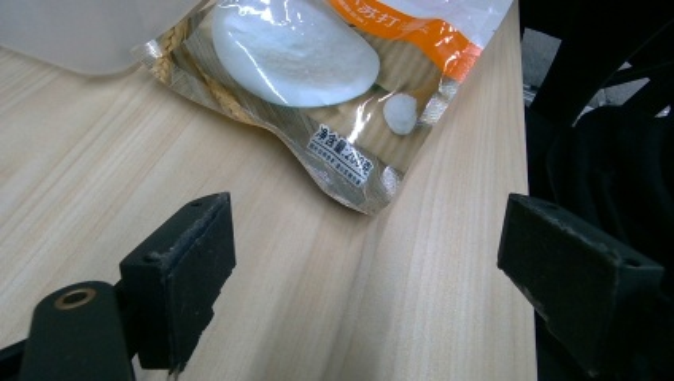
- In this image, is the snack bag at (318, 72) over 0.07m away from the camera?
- yes
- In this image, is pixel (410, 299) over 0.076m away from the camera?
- yes
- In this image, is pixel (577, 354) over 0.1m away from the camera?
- no
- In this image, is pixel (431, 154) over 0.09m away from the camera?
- yes
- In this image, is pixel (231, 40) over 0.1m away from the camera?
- yes
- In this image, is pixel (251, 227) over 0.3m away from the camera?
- no
